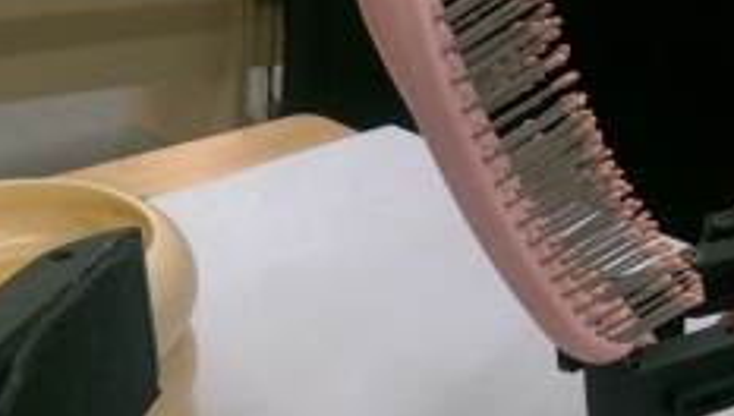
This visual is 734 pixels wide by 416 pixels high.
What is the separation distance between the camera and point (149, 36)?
5.633 ft

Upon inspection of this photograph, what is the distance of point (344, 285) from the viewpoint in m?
0.39

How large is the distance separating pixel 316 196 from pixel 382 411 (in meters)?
0.21

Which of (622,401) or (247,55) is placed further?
(247,55)

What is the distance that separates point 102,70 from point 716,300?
1669 mm

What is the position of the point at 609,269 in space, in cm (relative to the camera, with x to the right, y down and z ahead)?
(5.7, 1.4, 15.6)

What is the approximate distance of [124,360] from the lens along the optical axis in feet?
0.29

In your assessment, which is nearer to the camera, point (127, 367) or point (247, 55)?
point (127, 367)

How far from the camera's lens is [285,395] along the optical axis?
30.7 centimetres

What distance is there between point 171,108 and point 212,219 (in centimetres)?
177.0

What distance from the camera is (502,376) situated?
33.4cm

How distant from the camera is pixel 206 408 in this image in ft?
0.97

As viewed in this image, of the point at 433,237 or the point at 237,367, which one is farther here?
the point at 433,237

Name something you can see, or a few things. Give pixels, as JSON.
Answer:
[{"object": "brush", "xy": [496, 133]}]

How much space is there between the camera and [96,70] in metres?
1.65

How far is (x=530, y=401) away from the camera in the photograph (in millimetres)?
319

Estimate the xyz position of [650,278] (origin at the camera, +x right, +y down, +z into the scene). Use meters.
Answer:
(0.067, 0.017, 0.158)

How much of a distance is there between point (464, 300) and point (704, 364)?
22.9 centimetres
